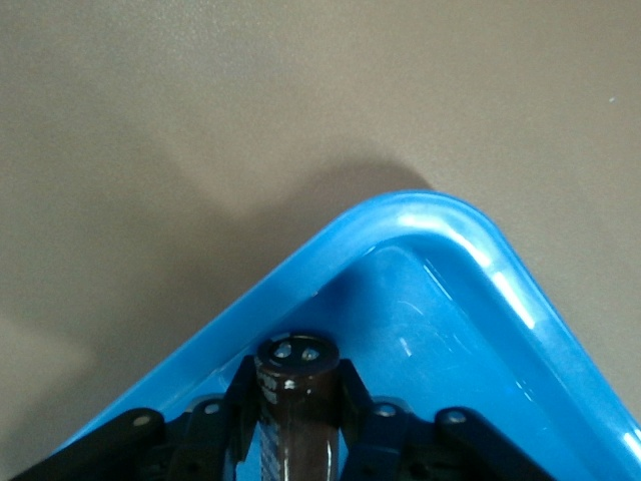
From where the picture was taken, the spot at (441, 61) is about 0.13 m away.
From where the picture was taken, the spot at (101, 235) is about 0.14 m away.
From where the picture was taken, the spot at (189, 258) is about 0.15 m away.
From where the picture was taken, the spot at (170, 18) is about 0.13 m away.
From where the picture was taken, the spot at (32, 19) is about 0.12 m away.
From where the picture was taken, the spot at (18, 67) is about 0.13 m away.
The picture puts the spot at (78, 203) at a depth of 0.14 m.
